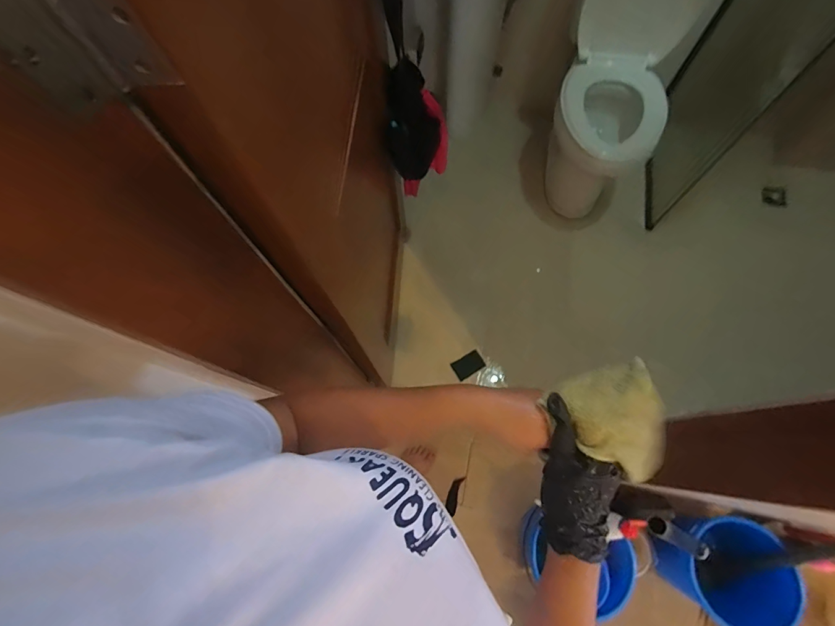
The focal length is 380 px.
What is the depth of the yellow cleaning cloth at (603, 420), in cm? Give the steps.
Edges: (597, 369), (645, 482)
Physical size: about 11.1 cm
Size in the image = sqrt((645 - 597)^2 + (482 - 369)^2) = 123 px
Distance from the camera = focal length * physical size / size in the image = 380 * 11.1 / 123 = 34.3 cm
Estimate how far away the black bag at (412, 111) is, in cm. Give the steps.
Edges: (408, 57), (407, 180)
Physical size: about 30.0 cm
Size in the image = sqrt((408 - 407)^2 + (180 - 57)^2) = 123 px
Distance from the camera = focal length * physical size / size in the image = 380 * 30.0 / 123 = 92.7 cm
